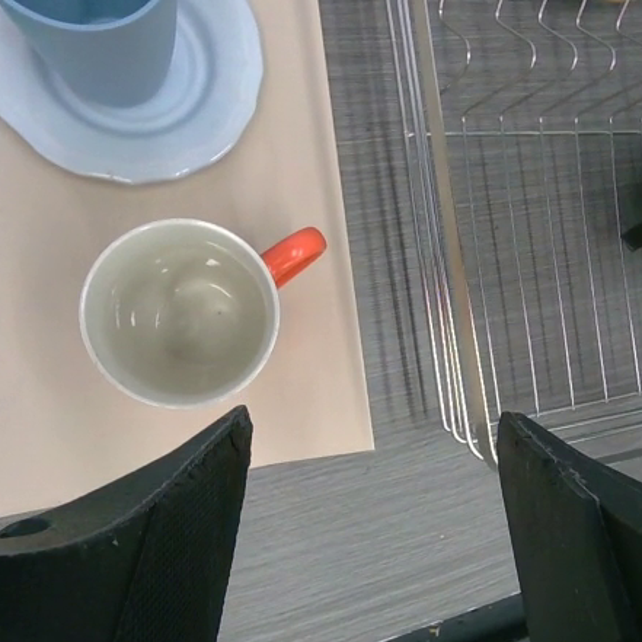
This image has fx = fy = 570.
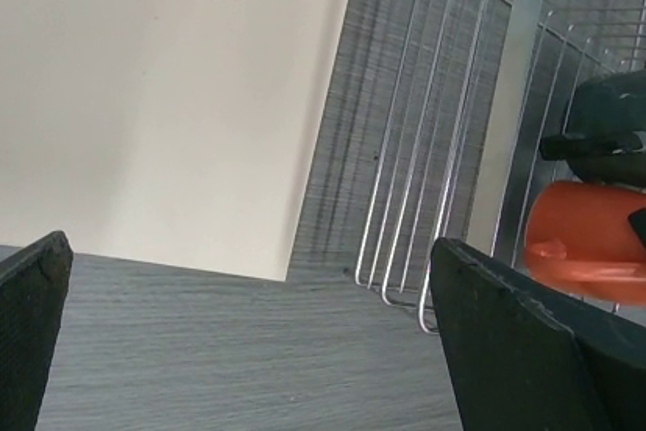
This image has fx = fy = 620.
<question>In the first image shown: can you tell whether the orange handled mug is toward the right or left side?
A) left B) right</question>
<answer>A</answer>
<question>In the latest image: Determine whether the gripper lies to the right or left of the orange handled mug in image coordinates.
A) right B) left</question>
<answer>B</answer>
